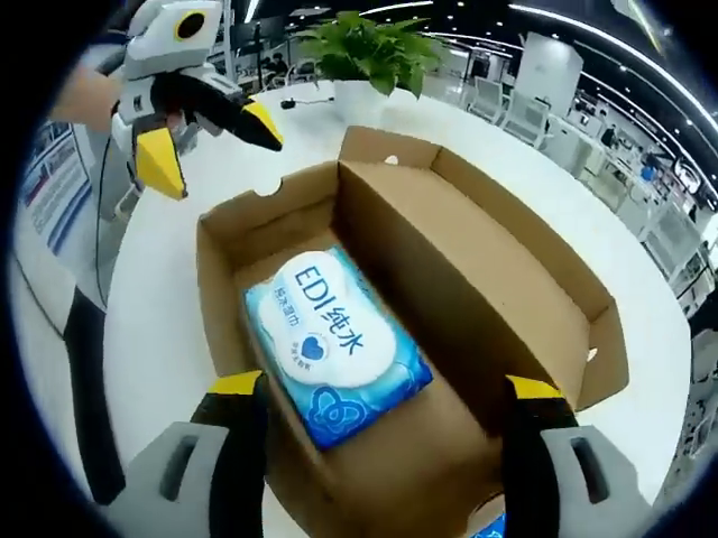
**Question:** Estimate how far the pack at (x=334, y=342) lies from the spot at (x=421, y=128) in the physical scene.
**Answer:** About 0.627 metres apart.

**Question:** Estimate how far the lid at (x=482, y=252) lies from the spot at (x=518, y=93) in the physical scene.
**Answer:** About 2.802 metres apart.

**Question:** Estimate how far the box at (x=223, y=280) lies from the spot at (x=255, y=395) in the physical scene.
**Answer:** About 0.147 metres apart.

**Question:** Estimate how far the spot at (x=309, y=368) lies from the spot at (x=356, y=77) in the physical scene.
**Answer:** About 0.584 metres apart.

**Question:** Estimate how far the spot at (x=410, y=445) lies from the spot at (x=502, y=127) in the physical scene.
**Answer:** About 2.986 metres apart.

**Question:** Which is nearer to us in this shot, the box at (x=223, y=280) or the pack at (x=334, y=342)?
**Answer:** The nearer one is the pack.

